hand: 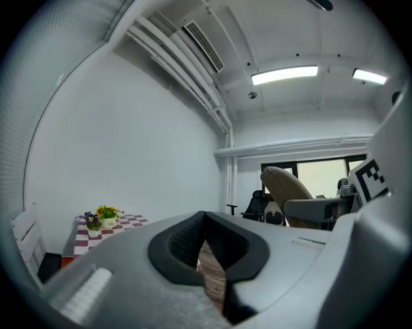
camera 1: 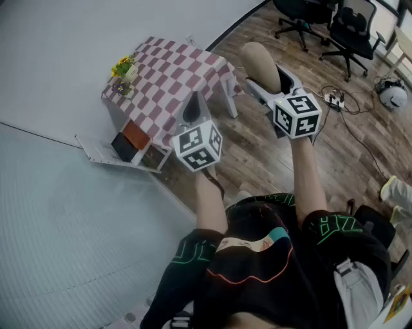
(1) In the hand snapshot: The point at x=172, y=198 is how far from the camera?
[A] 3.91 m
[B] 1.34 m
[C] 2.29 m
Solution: [B] 1.34 m
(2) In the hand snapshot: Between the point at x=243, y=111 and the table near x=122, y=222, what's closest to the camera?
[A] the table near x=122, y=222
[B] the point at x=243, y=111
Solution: [A] the table near x=122, y=222
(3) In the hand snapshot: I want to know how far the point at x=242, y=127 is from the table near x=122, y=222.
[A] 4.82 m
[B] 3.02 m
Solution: [B] 3.02 m
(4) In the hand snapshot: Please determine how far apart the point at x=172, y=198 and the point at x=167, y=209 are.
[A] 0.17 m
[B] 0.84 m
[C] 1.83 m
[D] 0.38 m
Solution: [A] 0.17 m
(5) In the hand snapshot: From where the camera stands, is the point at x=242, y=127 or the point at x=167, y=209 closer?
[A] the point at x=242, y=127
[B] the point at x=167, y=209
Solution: [B] the point at x=167, y=209
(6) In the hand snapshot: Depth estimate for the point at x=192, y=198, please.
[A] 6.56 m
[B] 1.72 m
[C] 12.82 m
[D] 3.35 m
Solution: [B] 1.72 m
